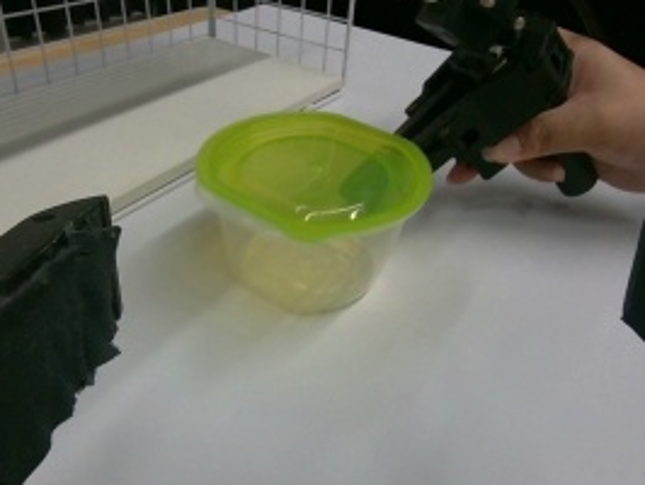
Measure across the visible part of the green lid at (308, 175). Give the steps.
Physical size ≈ 10.4 cm
Edges: (197, 175), (430, 175)
Size in pixels = 430 - 197 = 233 px
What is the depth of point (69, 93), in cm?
38.6
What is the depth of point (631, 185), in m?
0.306
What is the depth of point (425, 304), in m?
0.260
